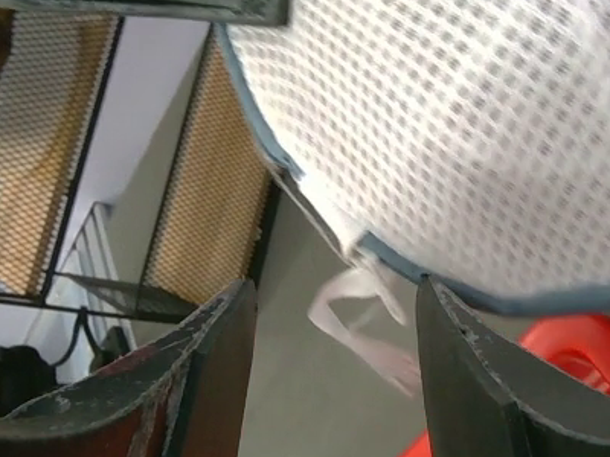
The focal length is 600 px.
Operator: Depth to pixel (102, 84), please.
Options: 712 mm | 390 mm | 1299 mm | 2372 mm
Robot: 390 mm
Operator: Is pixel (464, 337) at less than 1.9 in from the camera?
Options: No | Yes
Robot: No
